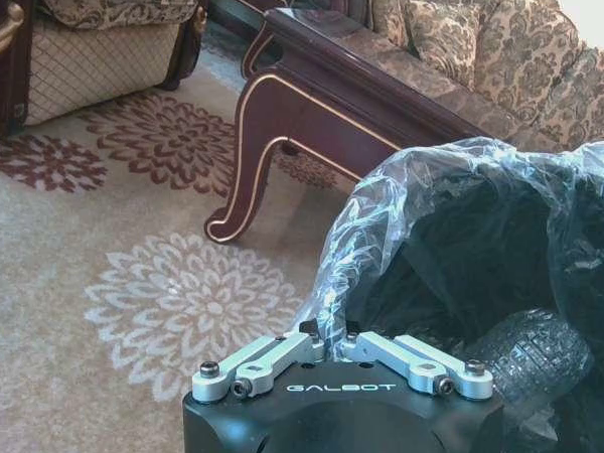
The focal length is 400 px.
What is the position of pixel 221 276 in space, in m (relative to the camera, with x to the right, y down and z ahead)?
(-0.175, 0.109, 0.868)

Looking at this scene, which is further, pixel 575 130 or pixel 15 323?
pixel 575 130

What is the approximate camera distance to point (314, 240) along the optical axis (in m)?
1.152

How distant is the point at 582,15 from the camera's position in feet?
7.412

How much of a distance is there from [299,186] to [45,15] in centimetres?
81.6

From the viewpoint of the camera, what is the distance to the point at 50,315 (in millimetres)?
627

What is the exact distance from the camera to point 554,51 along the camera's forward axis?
212.6cm

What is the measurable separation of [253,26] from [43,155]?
2.075 meters

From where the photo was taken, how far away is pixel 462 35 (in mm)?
2009

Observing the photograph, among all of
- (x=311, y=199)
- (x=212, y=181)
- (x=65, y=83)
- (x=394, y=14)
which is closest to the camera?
(x=65, y=83)

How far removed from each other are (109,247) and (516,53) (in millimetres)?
2279

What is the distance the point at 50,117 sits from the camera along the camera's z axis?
94.5 centimetres

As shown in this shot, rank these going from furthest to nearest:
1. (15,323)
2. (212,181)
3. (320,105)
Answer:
(212,181)
(320,105)
(15,323)

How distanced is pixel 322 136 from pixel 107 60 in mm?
645

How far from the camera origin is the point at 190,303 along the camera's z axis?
773 mm

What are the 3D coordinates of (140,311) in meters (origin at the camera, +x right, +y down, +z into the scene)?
(-0.288, 0.152, 0.706)

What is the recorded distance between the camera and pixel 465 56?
2027 millimetres

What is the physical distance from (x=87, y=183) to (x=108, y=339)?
422 mm

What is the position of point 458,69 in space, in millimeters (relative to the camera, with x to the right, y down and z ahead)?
(793, -794, 2009)

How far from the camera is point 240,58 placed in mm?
2257

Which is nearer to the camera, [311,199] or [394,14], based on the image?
[311,199]

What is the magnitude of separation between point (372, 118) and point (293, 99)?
0.503 feet

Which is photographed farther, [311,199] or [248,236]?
[311,199]
